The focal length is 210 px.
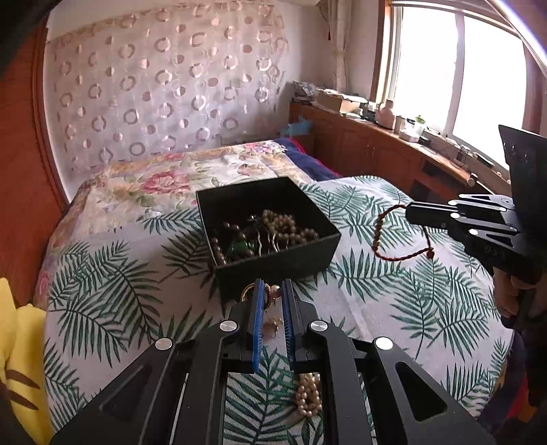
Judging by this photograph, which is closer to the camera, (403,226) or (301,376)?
(301,376)

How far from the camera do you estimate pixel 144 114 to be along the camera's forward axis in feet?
4.51

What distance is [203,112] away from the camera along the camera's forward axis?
164.3cm

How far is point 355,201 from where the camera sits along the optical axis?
36.0 cm

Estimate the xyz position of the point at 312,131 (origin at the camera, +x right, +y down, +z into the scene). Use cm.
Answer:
(36.7, -95.0, 178.0)

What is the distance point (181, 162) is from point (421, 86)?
6.463ft

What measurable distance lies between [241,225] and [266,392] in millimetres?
196

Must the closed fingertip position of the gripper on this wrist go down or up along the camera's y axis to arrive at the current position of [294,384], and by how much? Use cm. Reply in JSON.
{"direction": "down", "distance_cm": 9.3}

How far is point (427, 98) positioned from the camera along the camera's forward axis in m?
1.11

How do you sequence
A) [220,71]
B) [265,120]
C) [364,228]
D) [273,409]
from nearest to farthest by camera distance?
1. [273,409]
2. [364,228]
3. [220,71]
4. [265,120]

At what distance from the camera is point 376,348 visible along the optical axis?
62 mm

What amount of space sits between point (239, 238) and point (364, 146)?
1483 millimetres

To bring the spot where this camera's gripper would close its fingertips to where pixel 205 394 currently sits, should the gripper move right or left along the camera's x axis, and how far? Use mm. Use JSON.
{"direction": "left", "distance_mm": 18}

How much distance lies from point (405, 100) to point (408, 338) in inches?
78.94

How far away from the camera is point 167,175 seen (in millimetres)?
1004

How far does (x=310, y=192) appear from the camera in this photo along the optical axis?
37.1 cm

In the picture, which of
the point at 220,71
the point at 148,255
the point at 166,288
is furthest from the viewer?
the point at 220,71

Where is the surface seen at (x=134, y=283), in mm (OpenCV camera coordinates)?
(-162, 59, 202)

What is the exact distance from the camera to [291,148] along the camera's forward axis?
1329mm

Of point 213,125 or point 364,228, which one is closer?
point 364,228

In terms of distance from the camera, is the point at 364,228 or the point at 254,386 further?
the point at 364,228

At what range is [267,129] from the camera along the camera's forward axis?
2.00 metres

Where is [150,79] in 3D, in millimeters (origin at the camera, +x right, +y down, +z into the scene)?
(-1038, -1301, 1202)

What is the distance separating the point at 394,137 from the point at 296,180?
0.81 m

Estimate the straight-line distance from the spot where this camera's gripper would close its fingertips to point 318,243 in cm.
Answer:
8.3

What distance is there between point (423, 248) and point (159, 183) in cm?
107.1

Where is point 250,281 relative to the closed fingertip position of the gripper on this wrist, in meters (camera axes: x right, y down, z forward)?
(-0.021, 0.011, 0.063)
